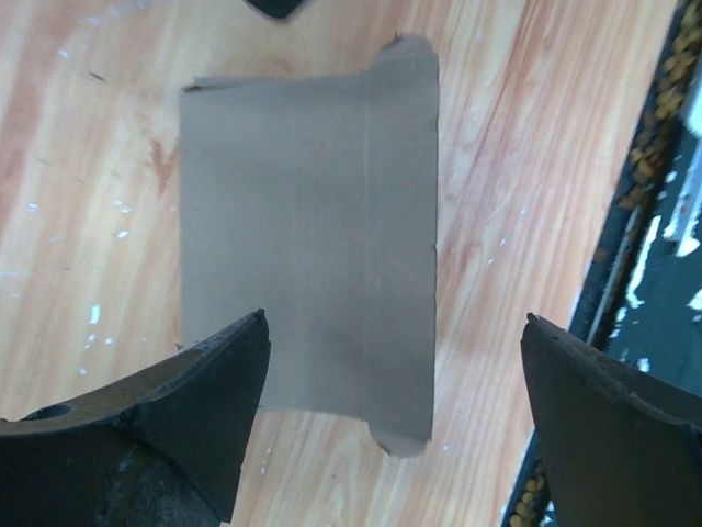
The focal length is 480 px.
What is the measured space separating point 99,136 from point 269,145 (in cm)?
7.6

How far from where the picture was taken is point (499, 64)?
214 millimetres

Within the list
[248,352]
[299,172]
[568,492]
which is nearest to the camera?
[568,492]

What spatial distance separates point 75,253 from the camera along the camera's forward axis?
0.736 feet

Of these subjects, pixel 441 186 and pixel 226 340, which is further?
pixel 441 186

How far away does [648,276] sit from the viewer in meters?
0.22

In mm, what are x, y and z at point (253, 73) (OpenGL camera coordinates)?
(-43, 85, -218)

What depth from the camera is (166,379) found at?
0.10 metres

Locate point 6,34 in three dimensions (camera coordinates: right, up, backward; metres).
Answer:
(-0.149, 0.099, -0.221)

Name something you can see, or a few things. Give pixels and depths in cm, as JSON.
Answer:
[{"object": "paper box", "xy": [310, 253], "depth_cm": 21.2}]

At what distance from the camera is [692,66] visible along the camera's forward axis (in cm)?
22.1

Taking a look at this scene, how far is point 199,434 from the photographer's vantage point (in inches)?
3.90

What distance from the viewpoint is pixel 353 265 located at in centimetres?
20.6

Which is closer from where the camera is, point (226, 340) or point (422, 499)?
point (226, 340)

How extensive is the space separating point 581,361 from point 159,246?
0.612ft

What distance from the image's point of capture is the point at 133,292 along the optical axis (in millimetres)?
224

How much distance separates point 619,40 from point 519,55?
0.05 meters

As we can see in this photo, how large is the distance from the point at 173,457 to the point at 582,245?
19.6 cm
